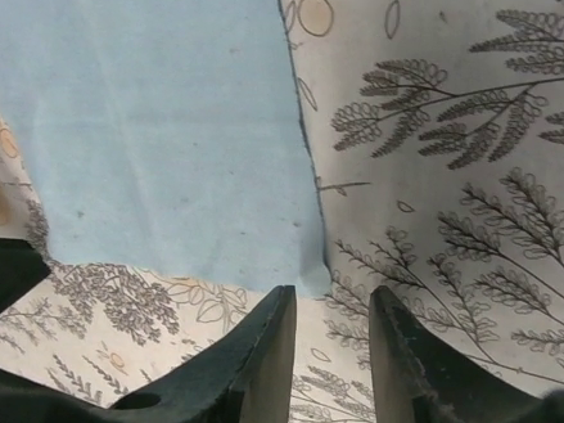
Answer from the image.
how much to nudge the hand left or right for the light blue cloth @ (118, 4)
Use cm. Just the number. Use signs: + is right.
-5.9
How far does the hand have to reach forward to get level with the light blue cloth @ (118, 4) in cm? Just the number.
6.3
